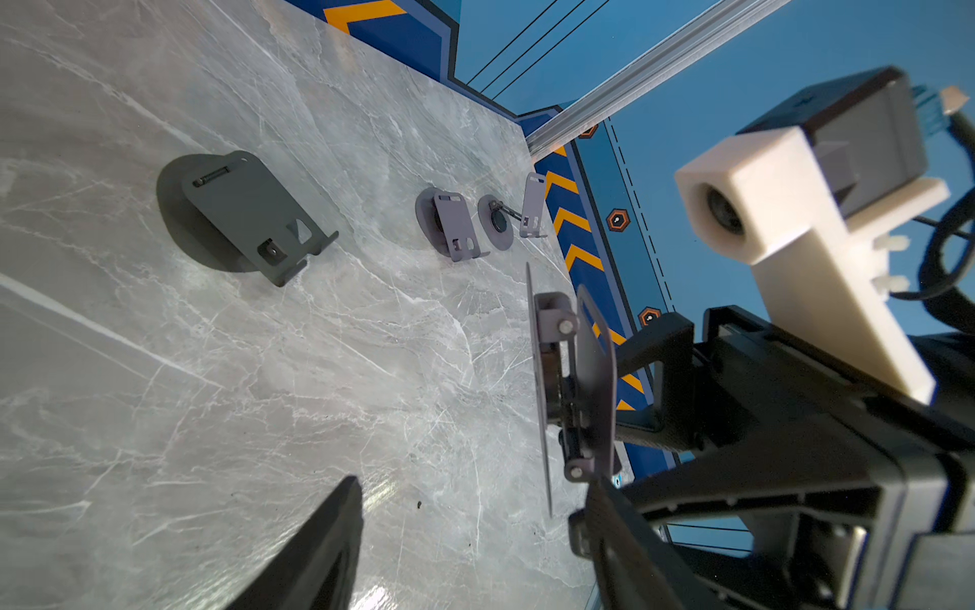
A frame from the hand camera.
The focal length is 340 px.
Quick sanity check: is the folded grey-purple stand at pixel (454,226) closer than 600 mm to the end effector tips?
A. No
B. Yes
B
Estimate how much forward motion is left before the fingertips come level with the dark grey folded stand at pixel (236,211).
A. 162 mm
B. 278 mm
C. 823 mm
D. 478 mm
A
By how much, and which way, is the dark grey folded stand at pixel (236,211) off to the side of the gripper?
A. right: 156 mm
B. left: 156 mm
B
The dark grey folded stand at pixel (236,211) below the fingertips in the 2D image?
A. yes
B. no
B
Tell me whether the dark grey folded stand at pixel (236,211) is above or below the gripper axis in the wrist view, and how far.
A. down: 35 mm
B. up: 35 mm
B
